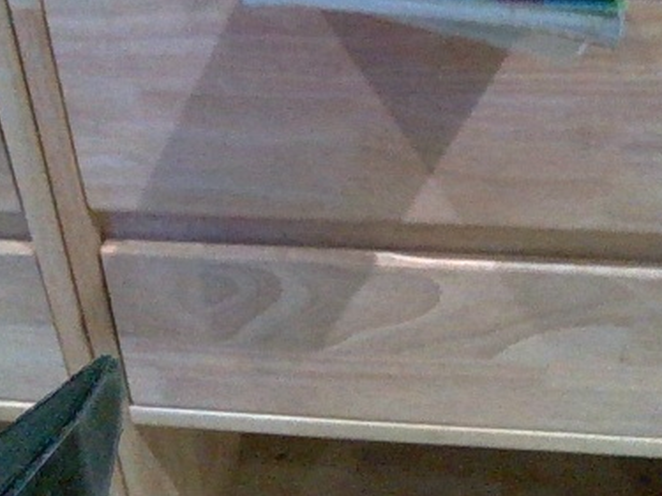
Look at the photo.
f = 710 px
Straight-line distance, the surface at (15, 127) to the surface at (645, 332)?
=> 39.5 centimetres
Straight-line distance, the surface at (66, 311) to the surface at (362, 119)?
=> 24.2 centimetres
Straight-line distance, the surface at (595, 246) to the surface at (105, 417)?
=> 36.6 centimetres
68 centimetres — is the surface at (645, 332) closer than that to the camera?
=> Yep
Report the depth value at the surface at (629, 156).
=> 36.8 centimetres
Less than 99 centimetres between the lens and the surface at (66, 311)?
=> Yep
